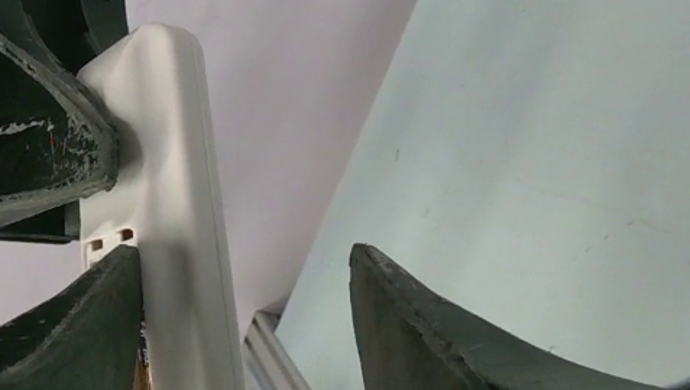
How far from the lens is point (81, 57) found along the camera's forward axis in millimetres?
200

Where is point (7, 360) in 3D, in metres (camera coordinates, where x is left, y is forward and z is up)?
(0.043, 0.075, -0.021)

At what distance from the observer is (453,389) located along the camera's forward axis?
0.249 ft

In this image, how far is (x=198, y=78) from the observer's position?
0.513ft

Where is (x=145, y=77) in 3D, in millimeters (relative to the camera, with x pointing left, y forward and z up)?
(50, 150, 30)

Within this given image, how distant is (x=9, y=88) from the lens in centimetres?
17.2

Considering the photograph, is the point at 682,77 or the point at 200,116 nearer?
the point at 200,116

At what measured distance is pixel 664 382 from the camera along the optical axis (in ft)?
1.304

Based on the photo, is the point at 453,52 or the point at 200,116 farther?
the point at 453,52

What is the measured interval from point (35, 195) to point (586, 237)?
0.399 meters

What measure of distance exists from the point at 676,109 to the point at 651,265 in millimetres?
104

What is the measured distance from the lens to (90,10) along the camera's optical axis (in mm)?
215

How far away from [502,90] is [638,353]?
25.3 centimetres

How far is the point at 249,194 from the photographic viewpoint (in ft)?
2.613

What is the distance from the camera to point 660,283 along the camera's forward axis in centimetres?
41.6

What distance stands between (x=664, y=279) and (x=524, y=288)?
0.105 metres

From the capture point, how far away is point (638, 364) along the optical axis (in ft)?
1.355

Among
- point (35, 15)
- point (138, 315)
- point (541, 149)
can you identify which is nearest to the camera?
point (138, 315)

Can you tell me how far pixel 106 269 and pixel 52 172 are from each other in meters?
0.053

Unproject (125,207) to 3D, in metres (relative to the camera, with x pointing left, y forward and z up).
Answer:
(0.054, 0.148, -0.003)

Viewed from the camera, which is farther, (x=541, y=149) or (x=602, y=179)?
(x=541, y=149)

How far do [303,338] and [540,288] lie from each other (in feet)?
1.100

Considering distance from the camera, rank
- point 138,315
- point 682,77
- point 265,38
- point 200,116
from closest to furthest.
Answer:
1. point 138,315
2. point 200,116
3. point 682,77
4. point 265,38
